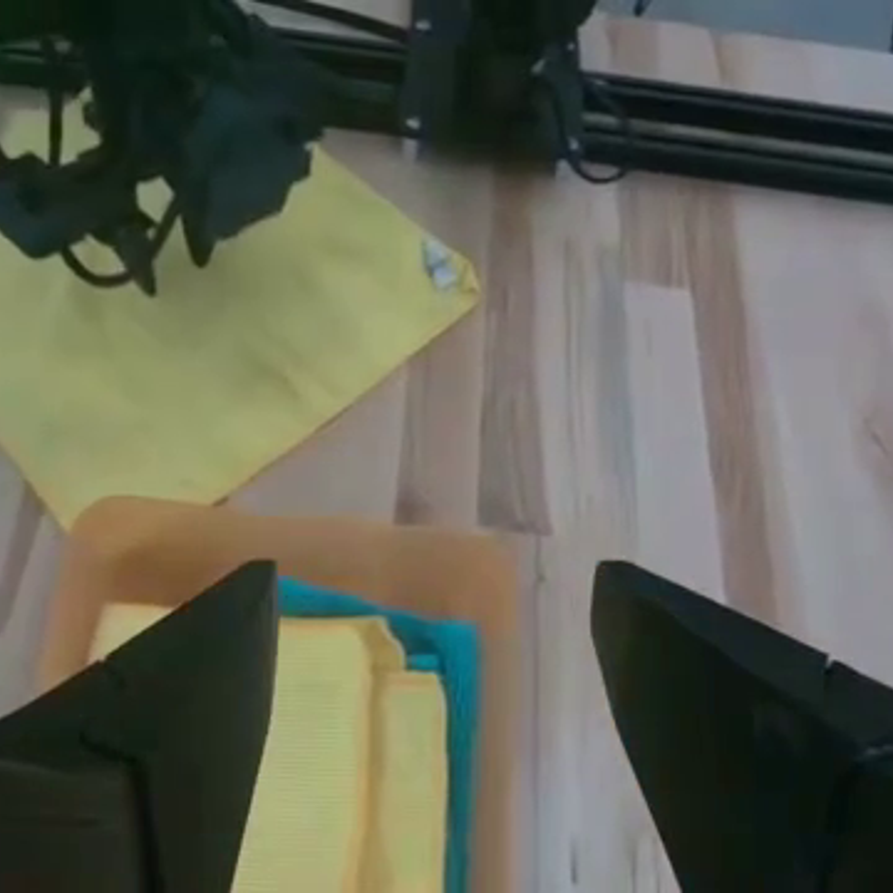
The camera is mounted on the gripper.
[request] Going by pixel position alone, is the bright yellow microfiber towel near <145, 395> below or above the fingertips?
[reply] Above
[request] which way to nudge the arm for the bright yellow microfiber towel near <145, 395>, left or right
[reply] Left
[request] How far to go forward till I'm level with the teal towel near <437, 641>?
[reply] Roughly 204 millimeters
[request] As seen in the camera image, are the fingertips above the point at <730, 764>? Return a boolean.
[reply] True
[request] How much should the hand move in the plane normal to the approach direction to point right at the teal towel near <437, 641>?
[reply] Right: 22 millimeters, down: 146 millimeters
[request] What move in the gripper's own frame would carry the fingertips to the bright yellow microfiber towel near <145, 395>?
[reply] Left: 130 millimeters, down: 72 millimeters, forward: 328 millimeters
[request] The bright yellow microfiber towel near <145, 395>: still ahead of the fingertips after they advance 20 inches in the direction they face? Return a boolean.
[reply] False
